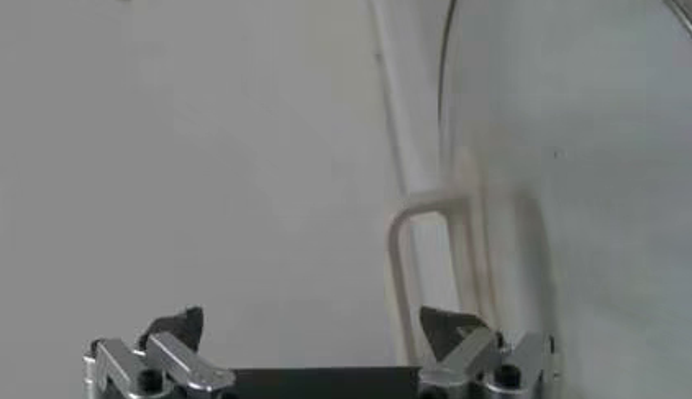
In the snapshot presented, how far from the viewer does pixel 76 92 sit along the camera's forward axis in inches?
22.19

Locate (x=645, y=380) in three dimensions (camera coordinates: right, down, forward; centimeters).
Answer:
(9.8, 5.9, 19.0)

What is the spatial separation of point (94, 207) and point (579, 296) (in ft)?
1.707

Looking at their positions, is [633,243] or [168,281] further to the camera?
[168,281]

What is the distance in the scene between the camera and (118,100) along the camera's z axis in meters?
0.572

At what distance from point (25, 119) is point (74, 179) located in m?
0.085

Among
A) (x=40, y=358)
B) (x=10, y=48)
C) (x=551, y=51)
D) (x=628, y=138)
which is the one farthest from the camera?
(x=40, y=358)

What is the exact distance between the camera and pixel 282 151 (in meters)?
0.598

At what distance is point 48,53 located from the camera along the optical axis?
1.816ft

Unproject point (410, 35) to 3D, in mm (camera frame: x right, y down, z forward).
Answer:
(50, -131, 436)

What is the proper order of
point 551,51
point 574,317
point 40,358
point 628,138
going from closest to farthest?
point 628,138 < point 551,51 < point 574,317 < point 40,358

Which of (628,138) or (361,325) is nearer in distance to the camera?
(628,138)

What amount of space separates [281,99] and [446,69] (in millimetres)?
291

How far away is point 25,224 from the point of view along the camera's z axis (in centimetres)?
57.2

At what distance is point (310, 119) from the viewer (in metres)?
0.596

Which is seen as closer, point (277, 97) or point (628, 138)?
point (628, 138)

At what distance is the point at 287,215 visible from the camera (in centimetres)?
60.7

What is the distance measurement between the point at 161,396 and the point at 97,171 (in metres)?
0.492

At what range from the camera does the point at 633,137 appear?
0.168 metres

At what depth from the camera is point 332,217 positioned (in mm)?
610

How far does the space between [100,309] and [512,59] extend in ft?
1.762

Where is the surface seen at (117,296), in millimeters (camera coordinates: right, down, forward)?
(-265, 112, 598)

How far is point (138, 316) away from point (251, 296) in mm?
134
